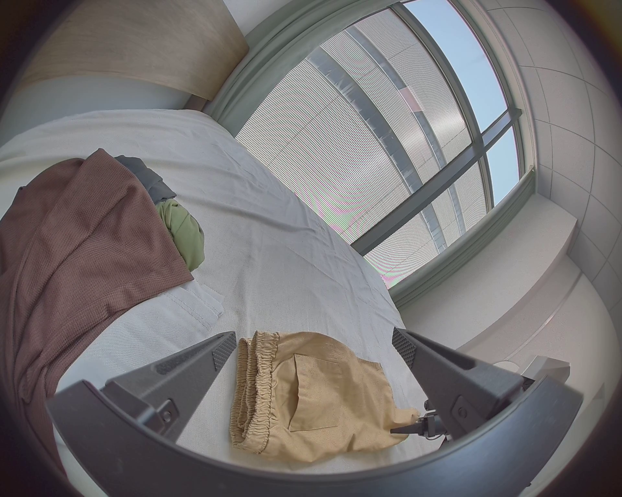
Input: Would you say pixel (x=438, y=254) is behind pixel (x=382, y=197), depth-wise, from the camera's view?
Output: Yes.
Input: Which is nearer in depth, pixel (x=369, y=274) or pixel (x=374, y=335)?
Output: Pixel (x=374, y=335) is closest.
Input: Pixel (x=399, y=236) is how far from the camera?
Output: Roughly 4.8 feet from the viewpoint.
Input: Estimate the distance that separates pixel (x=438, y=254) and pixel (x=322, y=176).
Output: Approximately 5.0 feet.
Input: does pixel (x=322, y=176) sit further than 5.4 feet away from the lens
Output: No.
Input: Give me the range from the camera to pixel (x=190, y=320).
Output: Depth: 0.6 feet.
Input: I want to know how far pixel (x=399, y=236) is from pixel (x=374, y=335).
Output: approx 3.7 feet
